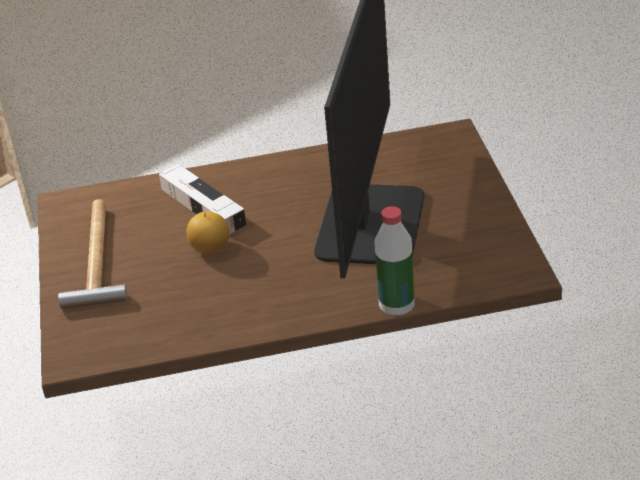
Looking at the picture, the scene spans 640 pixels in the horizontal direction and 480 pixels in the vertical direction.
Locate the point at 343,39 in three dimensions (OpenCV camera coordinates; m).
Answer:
(0.075, -0.642, 4.074)

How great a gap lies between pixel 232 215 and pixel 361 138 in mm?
300

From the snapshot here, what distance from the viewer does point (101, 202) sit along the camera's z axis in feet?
7.61

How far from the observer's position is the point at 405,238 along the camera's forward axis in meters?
1.97

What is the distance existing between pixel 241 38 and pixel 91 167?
79.6cm

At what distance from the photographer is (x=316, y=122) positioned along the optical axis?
12.134 feet

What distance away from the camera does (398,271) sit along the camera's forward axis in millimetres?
1988

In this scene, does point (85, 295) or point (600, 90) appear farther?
point (600, 90)

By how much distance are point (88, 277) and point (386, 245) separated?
1.740 ft

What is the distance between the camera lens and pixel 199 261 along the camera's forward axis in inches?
86.47

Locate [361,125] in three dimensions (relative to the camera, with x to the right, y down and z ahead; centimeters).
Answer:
(6.7, -18.6, 206.5)

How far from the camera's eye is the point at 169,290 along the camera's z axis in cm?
214.1

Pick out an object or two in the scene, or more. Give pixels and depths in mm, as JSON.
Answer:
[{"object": "box", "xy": [201, 196], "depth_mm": 2284}, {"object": "monitor", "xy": [358, 147], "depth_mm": 2047}]

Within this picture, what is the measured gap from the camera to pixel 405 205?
225.8 cm

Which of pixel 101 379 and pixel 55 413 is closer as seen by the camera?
pixel 101 379

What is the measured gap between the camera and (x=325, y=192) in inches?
91.60

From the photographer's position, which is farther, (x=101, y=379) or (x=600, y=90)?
(x=600, y=90)

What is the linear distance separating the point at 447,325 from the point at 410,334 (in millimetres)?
90
